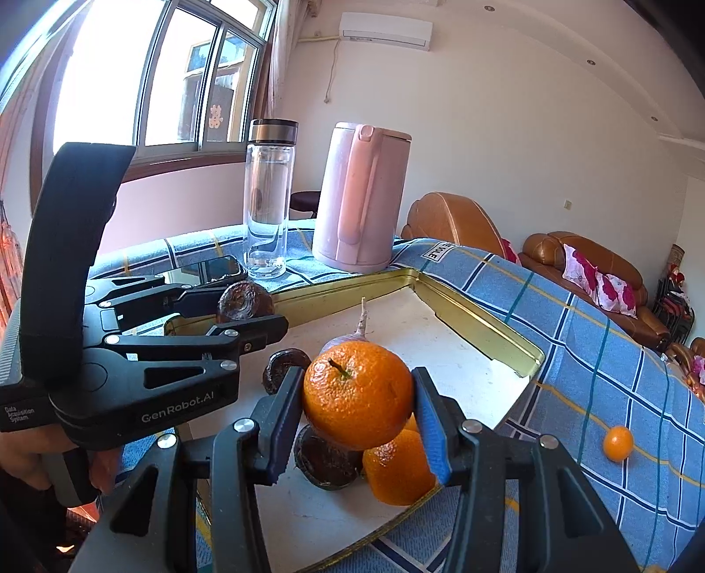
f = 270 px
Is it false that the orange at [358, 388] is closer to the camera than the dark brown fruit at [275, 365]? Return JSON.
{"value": "no"}
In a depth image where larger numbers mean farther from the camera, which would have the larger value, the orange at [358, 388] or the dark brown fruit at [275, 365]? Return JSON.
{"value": "the dark brown fruit"}
